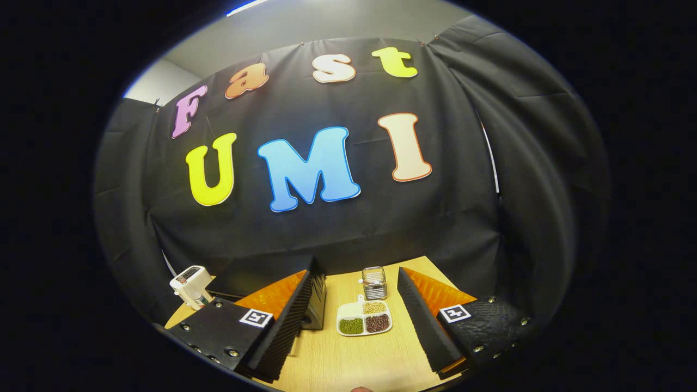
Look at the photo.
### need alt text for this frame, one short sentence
Fisheye view of a two-jaw gripper over a table with a divided dish, in front of a black backdrop with colourful letters.

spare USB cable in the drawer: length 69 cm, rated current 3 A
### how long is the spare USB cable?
69 cm

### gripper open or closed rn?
It's open, with a clear gap between the two jaws.

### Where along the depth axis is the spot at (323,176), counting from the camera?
59.5 cm

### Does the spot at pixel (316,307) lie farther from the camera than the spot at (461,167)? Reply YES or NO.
NO

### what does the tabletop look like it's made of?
light wood or wood-effect board

